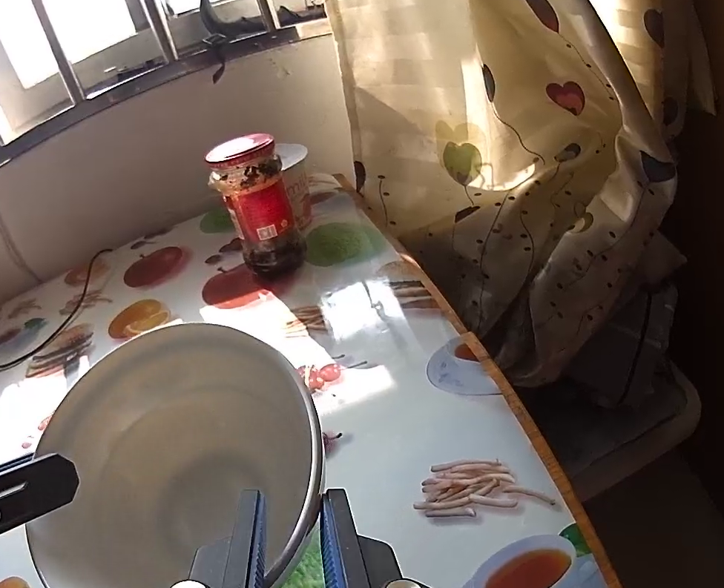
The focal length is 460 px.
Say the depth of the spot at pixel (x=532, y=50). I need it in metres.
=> About 0.485 meters.
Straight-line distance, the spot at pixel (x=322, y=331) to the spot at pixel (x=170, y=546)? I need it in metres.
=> About 0.256 meters.
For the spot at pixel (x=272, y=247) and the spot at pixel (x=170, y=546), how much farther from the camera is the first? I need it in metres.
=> About 0.308 meters.
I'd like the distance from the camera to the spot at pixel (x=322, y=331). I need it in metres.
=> About 0.380 meters.
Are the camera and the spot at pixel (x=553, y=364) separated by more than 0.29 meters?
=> Yes.
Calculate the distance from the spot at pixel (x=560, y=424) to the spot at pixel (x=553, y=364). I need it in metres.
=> About 0.146 meters.
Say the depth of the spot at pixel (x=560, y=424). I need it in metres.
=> About 0.618 meters.
